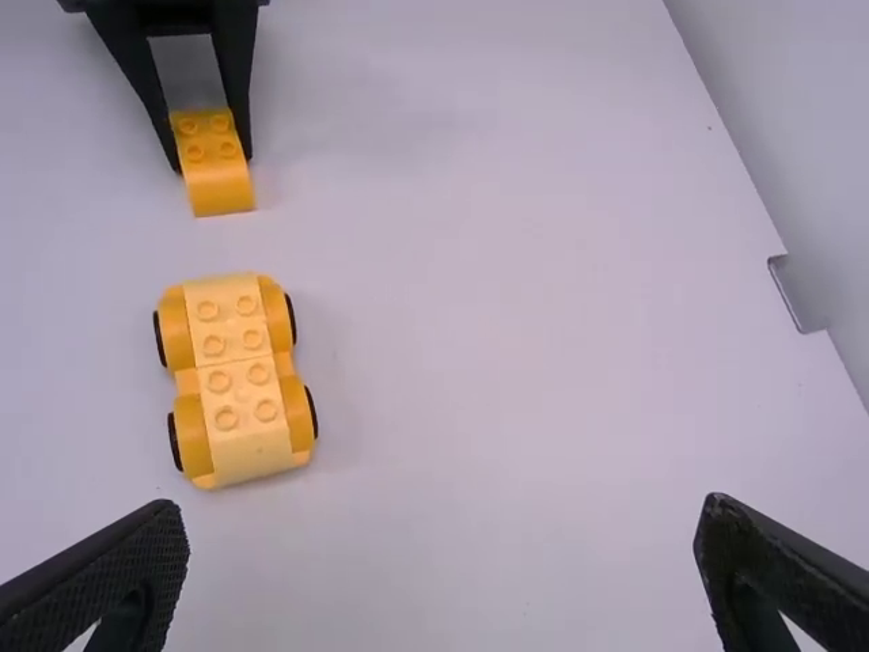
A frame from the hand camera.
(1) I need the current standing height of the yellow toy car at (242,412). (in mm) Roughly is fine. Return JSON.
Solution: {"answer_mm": 40}
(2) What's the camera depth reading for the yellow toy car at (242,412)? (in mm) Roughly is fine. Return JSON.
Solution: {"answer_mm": 222}
